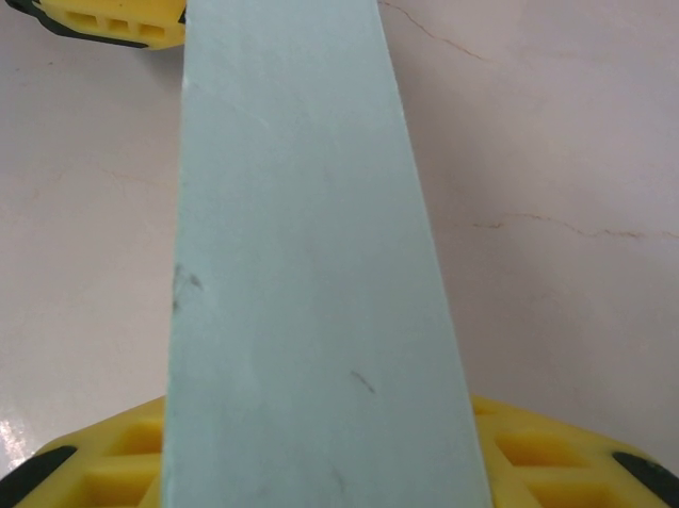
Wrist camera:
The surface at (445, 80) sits 228 mm from the camera.
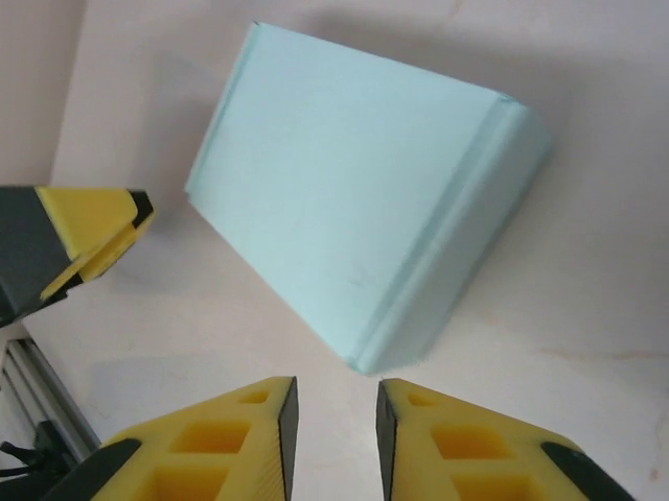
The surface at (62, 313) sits 467 mm from the camera.
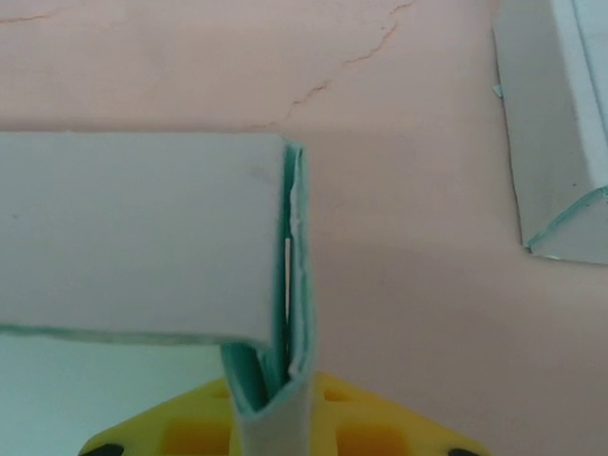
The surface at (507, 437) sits 135 mm from the camera.
